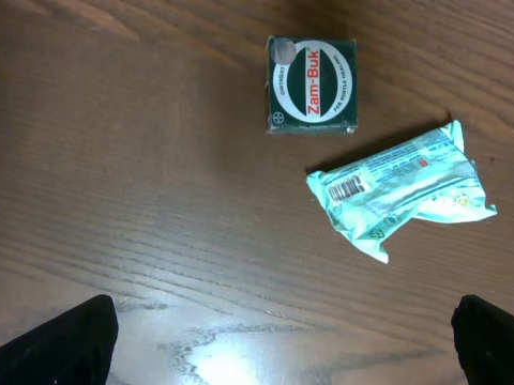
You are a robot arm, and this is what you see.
The gripper should point straight at the green Zam-Buk box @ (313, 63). How far must it move in each in-plane direction? Right: 2.0 cm; up: 4.7 cm.
Would the gripper have to move left or right to meet the green packet @ (412, 182)? Right.
Straight-line distance, gripper fingertips to the barcode? About 16.0 cm.
Advance the TCP 30 cm along its approach direction: would it remain short of the green packet @ (412, 182)? No.
